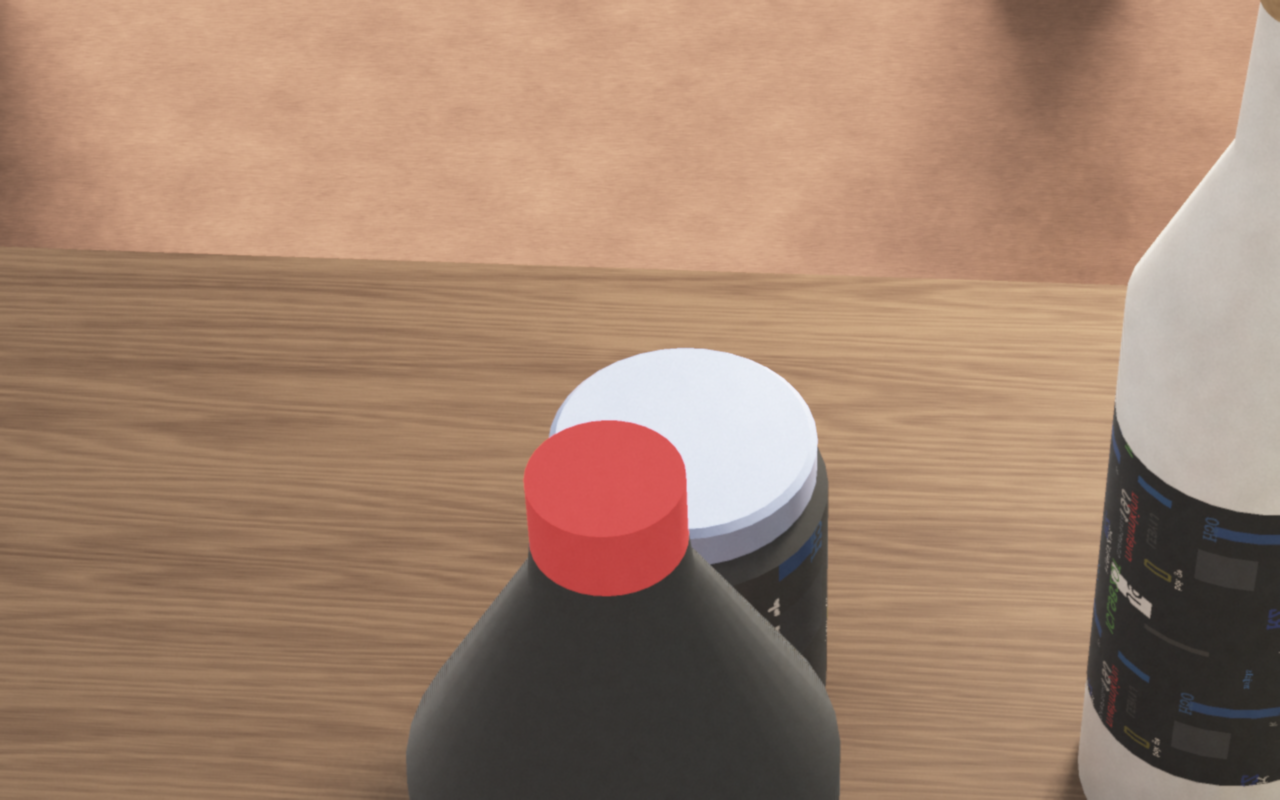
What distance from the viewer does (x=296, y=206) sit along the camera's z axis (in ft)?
7.659

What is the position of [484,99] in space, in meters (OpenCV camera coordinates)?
(-0.127, -0.245, 2.422)

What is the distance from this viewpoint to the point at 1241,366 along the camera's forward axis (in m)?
0.725

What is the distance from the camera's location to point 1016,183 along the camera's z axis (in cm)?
232.2

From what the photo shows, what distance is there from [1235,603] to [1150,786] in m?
0.086

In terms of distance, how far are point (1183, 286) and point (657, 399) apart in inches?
6.92

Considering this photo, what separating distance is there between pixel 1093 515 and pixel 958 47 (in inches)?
60.22

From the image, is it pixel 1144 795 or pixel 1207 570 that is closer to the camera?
pixel 1207 570

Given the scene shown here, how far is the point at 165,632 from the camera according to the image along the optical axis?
937 mm

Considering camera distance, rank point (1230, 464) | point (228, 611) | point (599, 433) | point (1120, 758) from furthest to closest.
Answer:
1. point (228, 611)
2. point (1120, 758)
3. point (1230, 464)
4. point (599, 433)

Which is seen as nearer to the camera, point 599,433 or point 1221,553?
point 599,433

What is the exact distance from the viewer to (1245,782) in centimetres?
82.6

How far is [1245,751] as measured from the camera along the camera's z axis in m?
0.817

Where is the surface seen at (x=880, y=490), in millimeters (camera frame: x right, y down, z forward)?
(79, 30, 970)

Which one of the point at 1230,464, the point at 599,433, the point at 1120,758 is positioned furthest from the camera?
the point at 1120,758

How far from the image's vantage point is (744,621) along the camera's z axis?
57.6cm

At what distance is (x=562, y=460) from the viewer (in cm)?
54.8

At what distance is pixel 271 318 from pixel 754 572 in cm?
28.1

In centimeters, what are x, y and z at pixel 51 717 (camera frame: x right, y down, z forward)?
(-18.1, 9.8, 91.4)

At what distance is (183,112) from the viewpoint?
2.425 m

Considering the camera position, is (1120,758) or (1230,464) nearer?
(1230,464)

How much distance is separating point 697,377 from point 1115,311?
9.04 inches

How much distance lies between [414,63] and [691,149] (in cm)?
25.9
